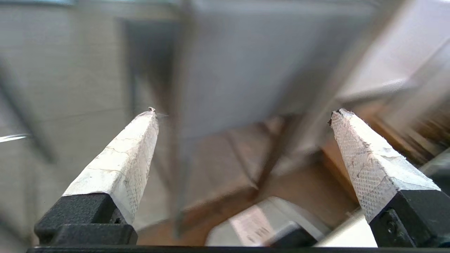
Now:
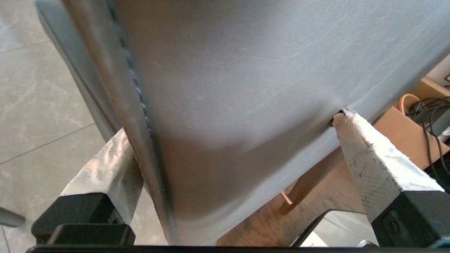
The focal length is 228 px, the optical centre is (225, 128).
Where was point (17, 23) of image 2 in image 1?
[100, 26]
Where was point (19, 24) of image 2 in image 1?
[102, 27]
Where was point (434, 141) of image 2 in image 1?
hidden
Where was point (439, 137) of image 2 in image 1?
hidden
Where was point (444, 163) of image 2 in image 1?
hidden
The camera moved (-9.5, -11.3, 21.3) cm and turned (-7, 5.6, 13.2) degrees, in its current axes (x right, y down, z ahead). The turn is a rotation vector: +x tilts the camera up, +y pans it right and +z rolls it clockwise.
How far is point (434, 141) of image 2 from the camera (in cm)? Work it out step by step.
Match in image 1: hidden, so can't triangulate
Depth ~ 71.6 cm
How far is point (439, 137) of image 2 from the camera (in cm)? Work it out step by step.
Match in image 1: hidden, so can't triangulate
Depth ~ 74.9 cm
